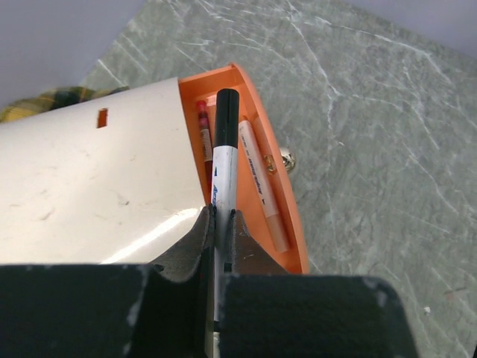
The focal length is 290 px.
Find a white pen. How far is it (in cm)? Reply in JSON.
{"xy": [226, 141], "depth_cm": 14.9}
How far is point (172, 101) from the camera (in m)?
0.203
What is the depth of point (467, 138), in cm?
46.5
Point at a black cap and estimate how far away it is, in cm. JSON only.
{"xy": [227, 96], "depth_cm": 15.4}
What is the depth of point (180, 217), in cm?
17.6
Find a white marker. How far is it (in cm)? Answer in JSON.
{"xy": [246, 130], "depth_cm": 26.0}
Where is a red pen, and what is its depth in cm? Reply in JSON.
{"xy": [201, 104], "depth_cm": 26.8}
